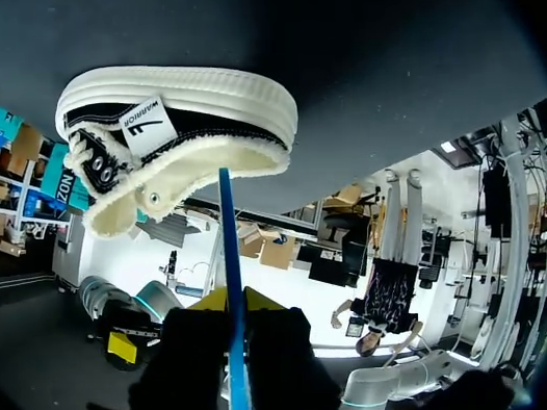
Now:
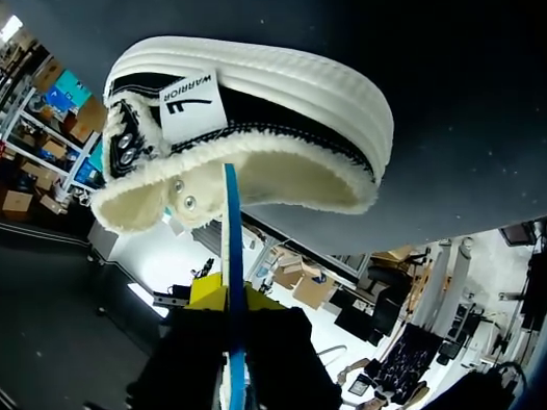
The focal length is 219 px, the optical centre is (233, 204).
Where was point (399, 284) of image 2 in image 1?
[359, 226]
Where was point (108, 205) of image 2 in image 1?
[100, 216]
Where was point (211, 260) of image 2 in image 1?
[174, 252]
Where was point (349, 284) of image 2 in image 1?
[311, 237]
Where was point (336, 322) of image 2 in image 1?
[310, 276]
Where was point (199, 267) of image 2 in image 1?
[165, 263]
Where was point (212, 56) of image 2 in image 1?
[153, 83]
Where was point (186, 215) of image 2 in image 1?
[153, 209]
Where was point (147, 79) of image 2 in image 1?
[101, 109]
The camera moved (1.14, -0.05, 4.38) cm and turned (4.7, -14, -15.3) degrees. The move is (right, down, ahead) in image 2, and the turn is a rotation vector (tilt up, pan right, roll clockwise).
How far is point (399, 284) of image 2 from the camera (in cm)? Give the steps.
Match in image 1: (359, 226)
Lens distortion: too large to triangulate
Depth ≈ 168.4 cm
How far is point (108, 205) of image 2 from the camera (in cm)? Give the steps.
Match in image 1: (100, 216)
Lens distortion: too large to triangulate
Depth ≈ 12.1 cm
